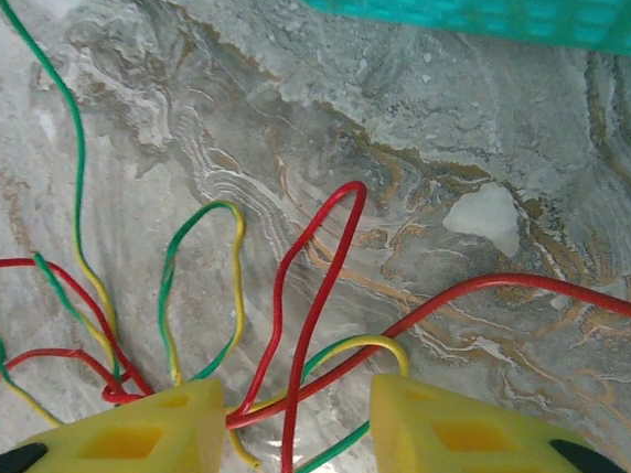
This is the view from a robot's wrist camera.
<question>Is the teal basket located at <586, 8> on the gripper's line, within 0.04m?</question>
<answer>no</answer>
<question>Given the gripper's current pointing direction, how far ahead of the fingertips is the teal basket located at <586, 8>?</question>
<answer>0.028m</answer>
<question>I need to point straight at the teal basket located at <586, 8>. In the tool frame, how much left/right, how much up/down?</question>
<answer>right: 0.059m, then up: 0.076m</answer>
